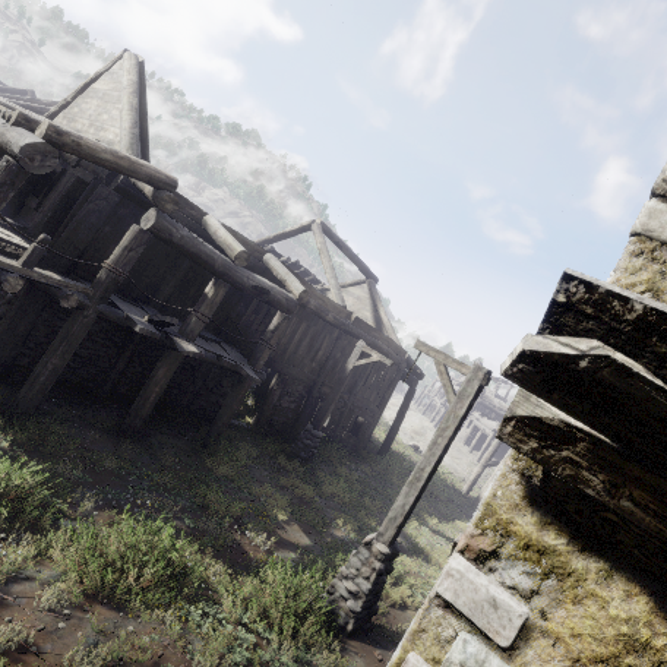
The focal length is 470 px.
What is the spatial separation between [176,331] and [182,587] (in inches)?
249

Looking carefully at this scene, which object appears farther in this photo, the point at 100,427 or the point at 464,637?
the point at 100,427

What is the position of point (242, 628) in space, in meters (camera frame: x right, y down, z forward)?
(-1.31, 4.34, 6.85)

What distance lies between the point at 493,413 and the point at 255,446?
37.8 m

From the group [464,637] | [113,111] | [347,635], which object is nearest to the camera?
[464,637]

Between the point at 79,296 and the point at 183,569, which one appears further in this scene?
the point at 79,296

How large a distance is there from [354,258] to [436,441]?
16907 mm

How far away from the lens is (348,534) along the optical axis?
41.4 feet

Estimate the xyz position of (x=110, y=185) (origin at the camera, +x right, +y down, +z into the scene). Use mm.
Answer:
(-5335, -3566, 12088)

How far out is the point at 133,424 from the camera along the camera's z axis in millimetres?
11615

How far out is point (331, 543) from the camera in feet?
38.2

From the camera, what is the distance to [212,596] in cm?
728

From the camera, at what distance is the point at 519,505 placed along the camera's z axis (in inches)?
143

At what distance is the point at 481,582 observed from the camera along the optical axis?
11.8ft

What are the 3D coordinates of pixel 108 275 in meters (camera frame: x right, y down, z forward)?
(-4.57, -1.16, 10.20)

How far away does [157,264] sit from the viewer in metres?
13.1

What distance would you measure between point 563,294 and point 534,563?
85.1 inches

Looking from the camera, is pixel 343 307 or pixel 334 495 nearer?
pixel 334 495

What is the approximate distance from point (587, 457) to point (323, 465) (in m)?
15.2

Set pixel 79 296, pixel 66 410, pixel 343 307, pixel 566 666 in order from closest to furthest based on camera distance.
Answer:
1. pixel 566 666
2. pixel 79 296
3. pixel 66 410
4. pixel 343 307

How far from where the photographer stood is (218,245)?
12.7m

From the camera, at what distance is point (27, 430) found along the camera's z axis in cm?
921

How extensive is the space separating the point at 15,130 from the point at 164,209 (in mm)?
2733
